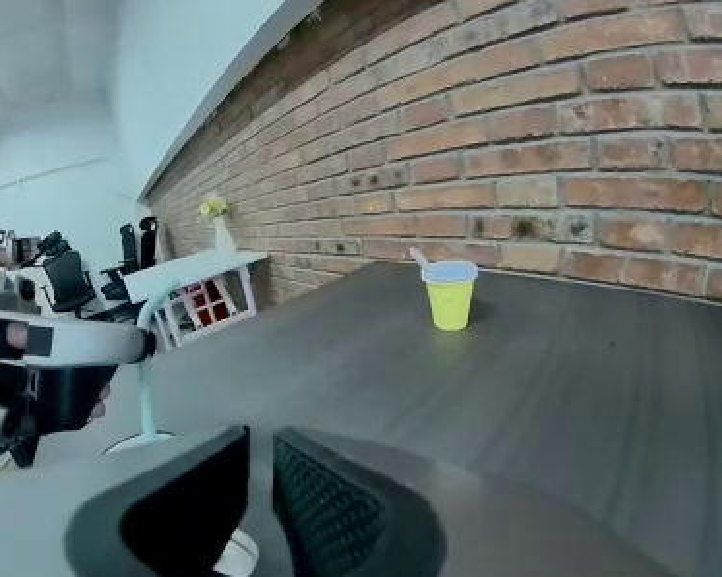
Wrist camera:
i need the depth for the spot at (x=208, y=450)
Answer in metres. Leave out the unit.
0.078
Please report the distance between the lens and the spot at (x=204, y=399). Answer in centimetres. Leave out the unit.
32.6
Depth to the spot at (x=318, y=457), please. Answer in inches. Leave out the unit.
3.3
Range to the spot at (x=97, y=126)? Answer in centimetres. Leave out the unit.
254.6
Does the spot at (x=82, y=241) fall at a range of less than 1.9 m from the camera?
no
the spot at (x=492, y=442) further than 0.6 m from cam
no
